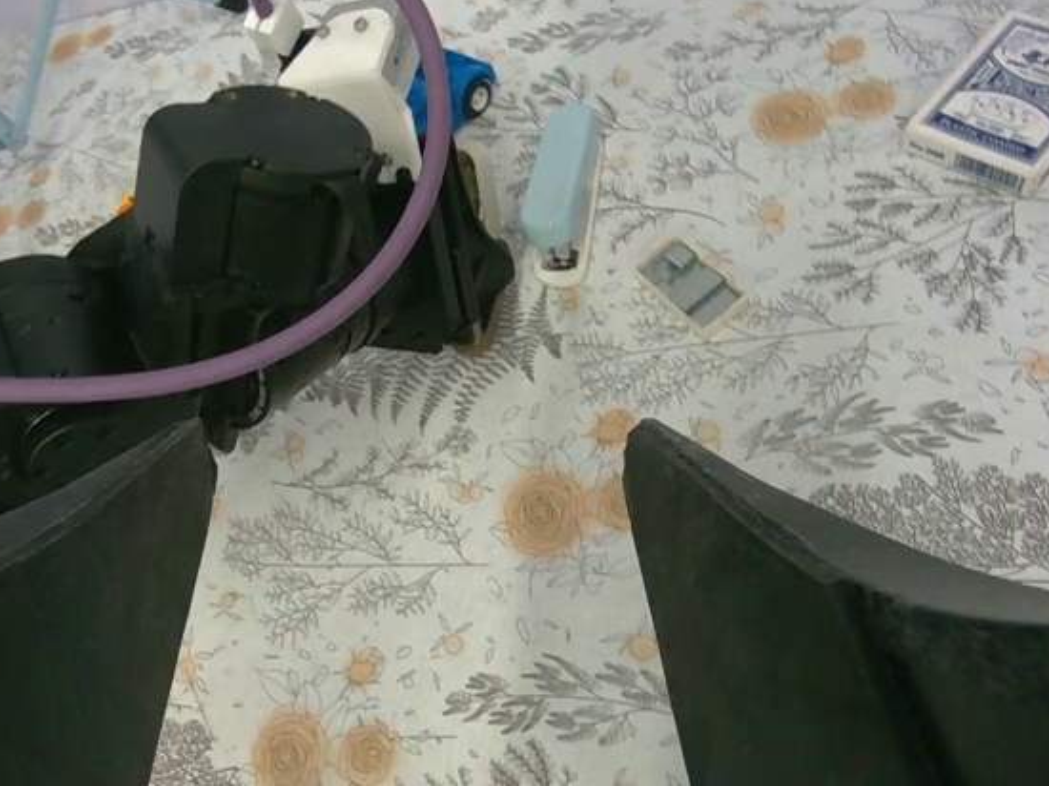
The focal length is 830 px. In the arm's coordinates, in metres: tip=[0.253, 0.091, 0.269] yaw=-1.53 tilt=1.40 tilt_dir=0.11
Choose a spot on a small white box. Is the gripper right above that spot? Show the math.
Small white box: at (998, 123)
Where the gripper would land: (633, 653)
Error right in the picture ≈ 0.209 m
Error up in the picture ≈ 0.234 m
Picture right, in the arm's axes = (cos(yaw), sin(yaw)) = (cos(-1.53), sin(-1.53)) = (0.041, -0.999)
Picture up, in the arm's axes = (-sin(yaw), cos(yaw)) = (0.999, 0.041)
Move = error right × picture right + error up × picture up = 0.209 × (0.041, -0.999) + 0.234 × (0.999, 0.041) = (0.242, -0.199) m
New position = tip + move = (0.253, 0.091) + (0.242, -0.199) = (0.495, -0.108) m
Distance to move = √(0.242² + (-0.199)²) = 0.313 m
Lined up (within 0.02 m)? 0.313 ≥ 0.02, so no
